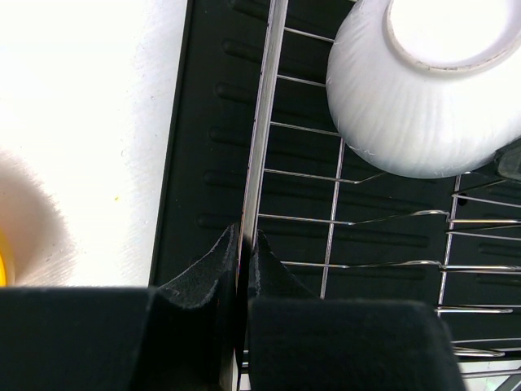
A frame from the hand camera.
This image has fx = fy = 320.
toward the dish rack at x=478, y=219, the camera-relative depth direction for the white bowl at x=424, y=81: farther
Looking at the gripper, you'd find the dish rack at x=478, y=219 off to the right in this shot.
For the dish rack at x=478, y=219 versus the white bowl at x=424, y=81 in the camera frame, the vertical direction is down.
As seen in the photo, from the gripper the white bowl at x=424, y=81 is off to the right.
